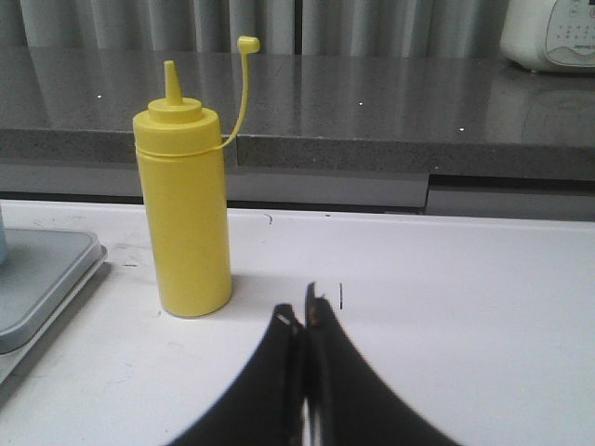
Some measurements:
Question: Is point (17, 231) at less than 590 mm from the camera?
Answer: Yes

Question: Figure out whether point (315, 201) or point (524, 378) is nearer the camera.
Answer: Point (524, 378)

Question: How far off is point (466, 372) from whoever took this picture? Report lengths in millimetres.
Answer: Roughly 337 mm

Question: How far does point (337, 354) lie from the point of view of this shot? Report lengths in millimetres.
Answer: Roughly 86 mm

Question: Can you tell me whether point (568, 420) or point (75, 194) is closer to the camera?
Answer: Point (568, 420)

